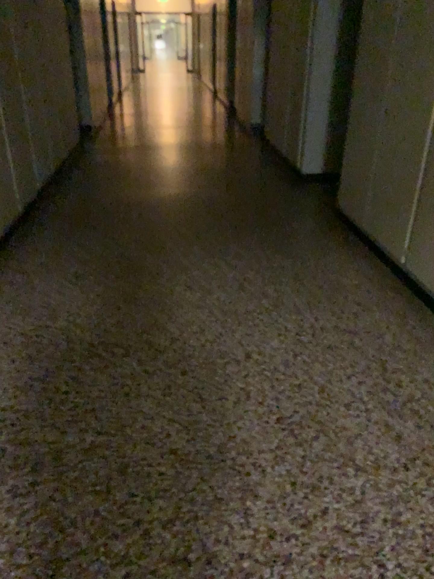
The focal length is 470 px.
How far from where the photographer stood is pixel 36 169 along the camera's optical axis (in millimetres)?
4227

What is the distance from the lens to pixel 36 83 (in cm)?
430

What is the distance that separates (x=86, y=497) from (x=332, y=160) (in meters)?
4.23

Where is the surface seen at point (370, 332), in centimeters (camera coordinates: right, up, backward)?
(81, -26, -248)

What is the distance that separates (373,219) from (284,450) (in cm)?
200

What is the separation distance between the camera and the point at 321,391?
2078 millimetres

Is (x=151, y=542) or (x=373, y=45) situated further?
(x=373, y=45)

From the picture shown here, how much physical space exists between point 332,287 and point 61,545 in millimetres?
2077

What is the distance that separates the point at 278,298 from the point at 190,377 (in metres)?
0.89

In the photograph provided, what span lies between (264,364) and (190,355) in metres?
0.36

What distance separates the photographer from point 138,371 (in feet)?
7.19

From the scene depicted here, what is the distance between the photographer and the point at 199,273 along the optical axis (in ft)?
10.2

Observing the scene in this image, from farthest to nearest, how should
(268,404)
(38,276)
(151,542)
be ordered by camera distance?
(38,276), (268,404), (151,542)

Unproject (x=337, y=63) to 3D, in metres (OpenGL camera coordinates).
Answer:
(1.17, 2.13, -4.59)

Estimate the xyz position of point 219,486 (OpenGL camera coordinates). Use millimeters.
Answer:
(11, -701, -1631)

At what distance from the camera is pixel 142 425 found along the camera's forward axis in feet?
6.18

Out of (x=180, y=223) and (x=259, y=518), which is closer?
(x=259, y=518)

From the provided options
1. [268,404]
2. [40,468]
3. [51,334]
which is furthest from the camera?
[51,334]

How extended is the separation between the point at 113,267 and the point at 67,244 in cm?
57

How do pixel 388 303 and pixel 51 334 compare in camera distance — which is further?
pixel 388 303

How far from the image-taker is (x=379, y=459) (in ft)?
5.66

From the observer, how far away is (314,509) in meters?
1.55

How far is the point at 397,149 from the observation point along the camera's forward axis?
9.32 ft
